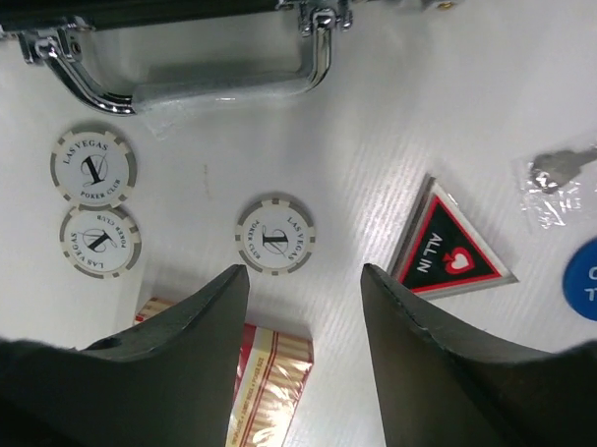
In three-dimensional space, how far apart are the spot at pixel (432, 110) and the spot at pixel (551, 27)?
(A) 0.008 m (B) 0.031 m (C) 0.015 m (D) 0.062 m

(D)

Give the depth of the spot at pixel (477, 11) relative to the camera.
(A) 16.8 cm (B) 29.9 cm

(A)

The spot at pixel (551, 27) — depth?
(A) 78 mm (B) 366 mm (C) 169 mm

(C)

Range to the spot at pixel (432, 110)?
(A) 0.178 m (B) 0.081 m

(A)

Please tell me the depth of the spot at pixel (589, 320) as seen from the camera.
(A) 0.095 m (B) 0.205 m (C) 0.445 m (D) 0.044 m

(B)

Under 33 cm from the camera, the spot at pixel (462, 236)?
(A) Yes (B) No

(A)

